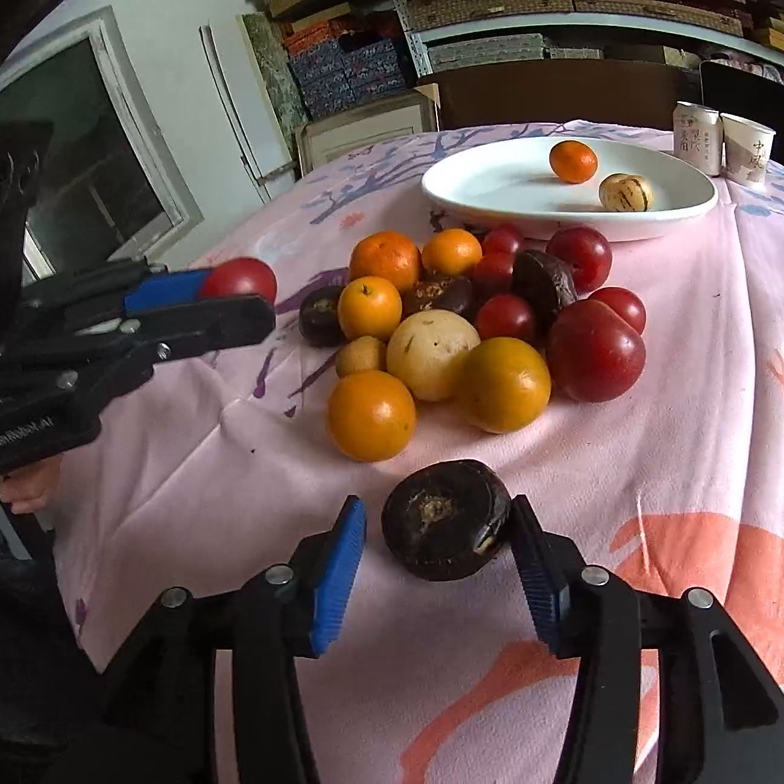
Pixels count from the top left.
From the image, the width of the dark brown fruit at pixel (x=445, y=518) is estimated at 4.1cm.
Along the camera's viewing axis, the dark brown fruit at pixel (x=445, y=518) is 10.9cm out.
